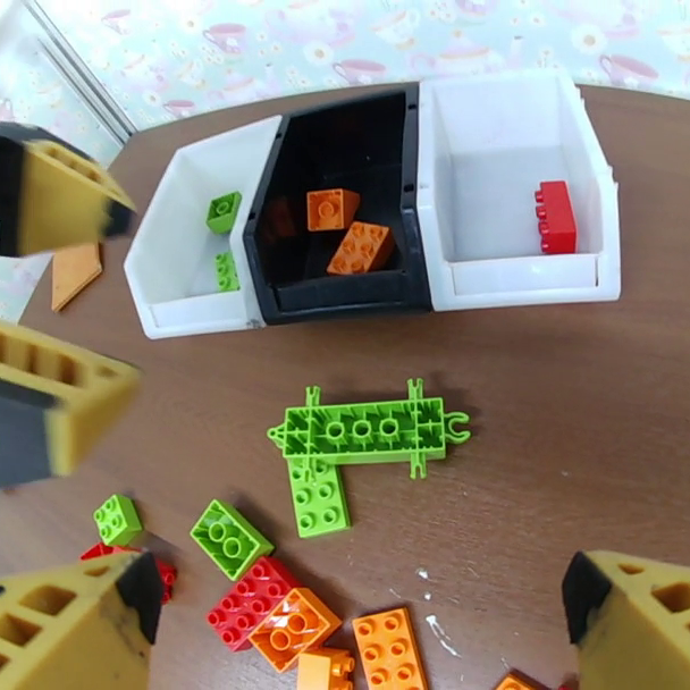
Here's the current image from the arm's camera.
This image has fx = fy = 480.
Operator: To slide the small green brick at (223, 532) away from the centre of the photo, which side of it should you push on, left or right?
Robot: right
Operator: If this photo were flipped upside down, would the small green cube at (223, 209) appear below the small green brick at (223, 532)?
Robot: yes
Operator: Is `depth(the small green cube at (223, 209)) - depth(the small green brick at (223, 532))` positive or negative?
Robot: positive
Operator: Moving your eyes downward from the top of the picture, which do you hit first: the small green cube at (223, 209) or the small green brick at (223, 532)?
Robot: the small green cube
Operator: Because of the small green brick at (223, 532), which side of the frame is the risky lane, left or right?
Robot: left
